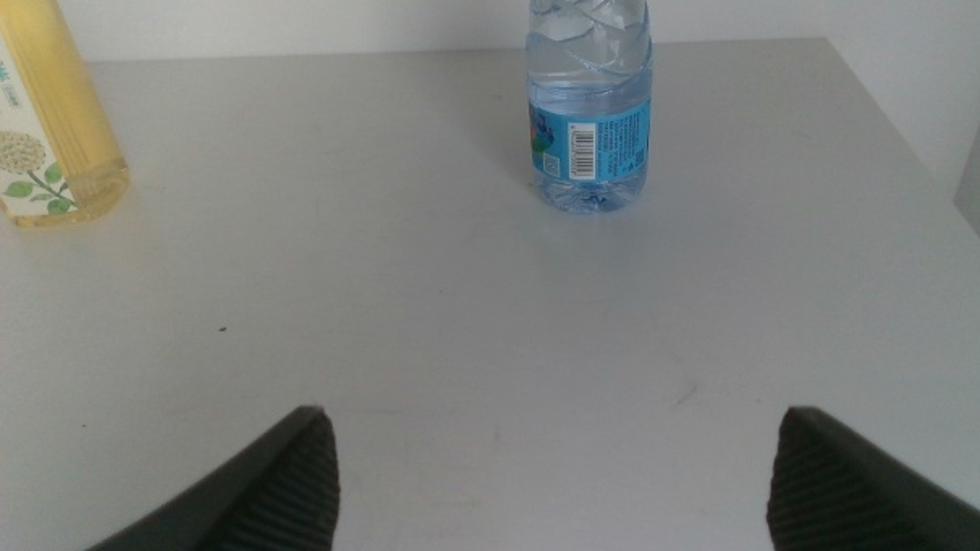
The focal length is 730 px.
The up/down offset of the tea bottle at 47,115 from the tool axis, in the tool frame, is 10mm up.
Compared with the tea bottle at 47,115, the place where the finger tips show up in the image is lower.
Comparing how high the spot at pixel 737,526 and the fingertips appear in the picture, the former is lower.
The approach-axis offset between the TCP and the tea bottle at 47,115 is 296mm.
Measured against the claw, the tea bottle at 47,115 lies left.
